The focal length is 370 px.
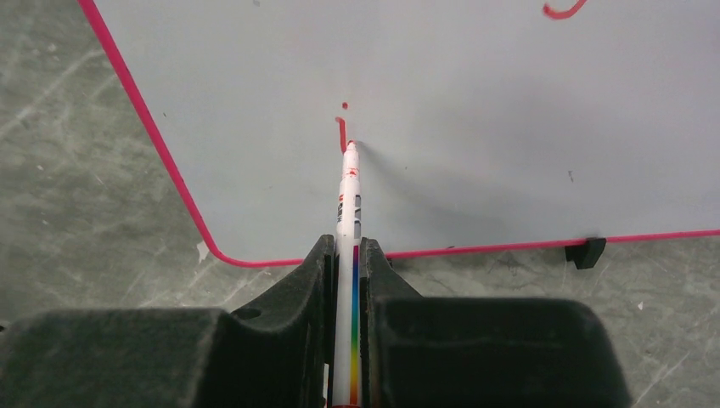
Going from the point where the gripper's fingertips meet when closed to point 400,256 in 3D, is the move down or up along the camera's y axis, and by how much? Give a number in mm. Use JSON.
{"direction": "down", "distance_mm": 21}

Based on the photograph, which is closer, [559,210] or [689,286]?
[559,210]

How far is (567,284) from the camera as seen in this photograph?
296mm

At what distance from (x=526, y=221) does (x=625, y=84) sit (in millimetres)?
102

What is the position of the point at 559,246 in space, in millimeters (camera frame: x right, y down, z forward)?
(157, 36, 300)

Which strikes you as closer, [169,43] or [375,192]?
[169,43]

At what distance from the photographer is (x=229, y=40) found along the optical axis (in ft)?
0.52

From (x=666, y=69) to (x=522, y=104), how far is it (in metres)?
0.07

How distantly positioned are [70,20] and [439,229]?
352 mm

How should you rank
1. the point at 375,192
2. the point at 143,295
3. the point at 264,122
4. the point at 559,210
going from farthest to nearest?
the point at 143,295
the point at 559,210
the point at 375,192
the point at 264,122

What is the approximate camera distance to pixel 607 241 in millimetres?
277

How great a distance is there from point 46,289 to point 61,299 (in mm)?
14

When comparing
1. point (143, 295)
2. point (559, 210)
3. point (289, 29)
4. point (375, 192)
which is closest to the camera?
point (289, 29)

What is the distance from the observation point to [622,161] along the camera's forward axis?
0.718 ft

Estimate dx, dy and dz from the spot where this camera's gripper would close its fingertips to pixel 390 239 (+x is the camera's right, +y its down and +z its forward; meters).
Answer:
(0.022, 0.007, 0.108)

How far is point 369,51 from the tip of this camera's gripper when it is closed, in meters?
0.09

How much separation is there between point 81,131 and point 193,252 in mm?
138

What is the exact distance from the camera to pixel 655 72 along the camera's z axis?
17.9 centimetres

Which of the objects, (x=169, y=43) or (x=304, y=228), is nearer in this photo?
(x=169, y=43)

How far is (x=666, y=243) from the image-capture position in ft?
1.00

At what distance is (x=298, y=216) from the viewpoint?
236 millimetres

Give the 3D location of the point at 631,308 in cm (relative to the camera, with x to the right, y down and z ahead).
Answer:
(21.4, 8.6, 29.5)

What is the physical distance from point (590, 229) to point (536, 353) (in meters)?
0.27

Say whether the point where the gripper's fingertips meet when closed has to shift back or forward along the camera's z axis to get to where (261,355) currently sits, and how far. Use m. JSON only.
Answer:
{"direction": "back", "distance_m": 0.101}

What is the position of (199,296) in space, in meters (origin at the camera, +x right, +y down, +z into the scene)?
(-0.129, 0.072, 0.284)

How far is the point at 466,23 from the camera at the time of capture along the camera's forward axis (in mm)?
158

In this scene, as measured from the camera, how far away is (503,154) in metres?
0.21
